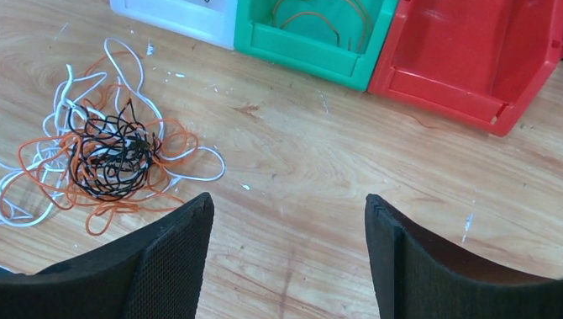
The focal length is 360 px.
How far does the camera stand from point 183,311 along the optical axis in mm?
114

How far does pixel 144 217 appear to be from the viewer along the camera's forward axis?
1.037 ft

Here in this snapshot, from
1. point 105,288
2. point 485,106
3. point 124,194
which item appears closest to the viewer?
point 105,288

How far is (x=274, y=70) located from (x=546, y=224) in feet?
0.899

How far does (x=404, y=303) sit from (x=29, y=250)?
1.095 feet

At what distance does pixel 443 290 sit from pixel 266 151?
0.262 meters

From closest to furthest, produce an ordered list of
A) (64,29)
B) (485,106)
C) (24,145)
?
1. (485,106)
2. (24,145)
3. (64,29)

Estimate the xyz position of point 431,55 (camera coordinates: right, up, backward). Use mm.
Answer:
(142, 99, -331)

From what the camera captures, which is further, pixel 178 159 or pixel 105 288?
pixel 178 159

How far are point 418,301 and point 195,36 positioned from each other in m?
0.300

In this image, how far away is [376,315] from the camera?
283mm

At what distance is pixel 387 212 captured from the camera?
117 millimetres

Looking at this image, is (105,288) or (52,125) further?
(52,125)

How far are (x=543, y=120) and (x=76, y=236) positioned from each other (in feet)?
1.388

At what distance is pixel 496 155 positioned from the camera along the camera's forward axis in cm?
30.7

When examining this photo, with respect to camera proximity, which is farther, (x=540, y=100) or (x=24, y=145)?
(x=24, y=145)

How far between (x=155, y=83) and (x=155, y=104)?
0.021 metres

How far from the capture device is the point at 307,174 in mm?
314

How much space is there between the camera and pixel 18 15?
37.4 centimetres

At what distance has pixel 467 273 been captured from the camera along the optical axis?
0.069 meters

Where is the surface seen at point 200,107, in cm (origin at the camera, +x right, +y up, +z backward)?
(-7.4, 4.8, -33.7)

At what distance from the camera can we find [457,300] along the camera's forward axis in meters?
0.060

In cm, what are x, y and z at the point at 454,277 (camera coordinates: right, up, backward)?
(3.2, -2.2, -6.4)
